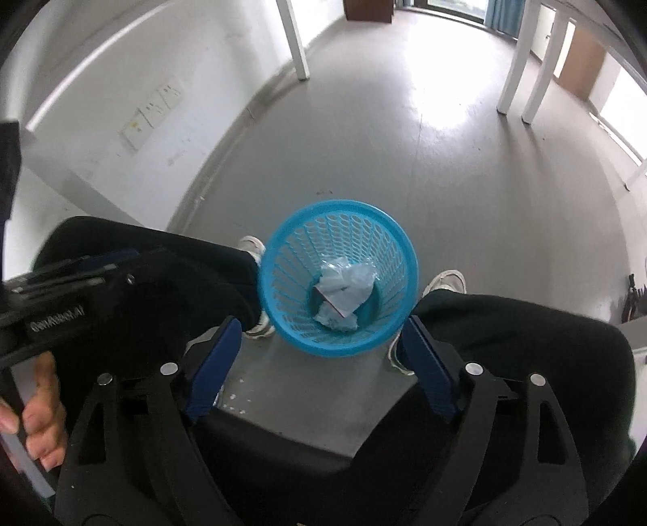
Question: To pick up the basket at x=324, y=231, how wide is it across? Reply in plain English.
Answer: That'd be about 0.263 m.

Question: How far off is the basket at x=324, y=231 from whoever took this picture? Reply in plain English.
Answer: Estimated at 0.514 m.

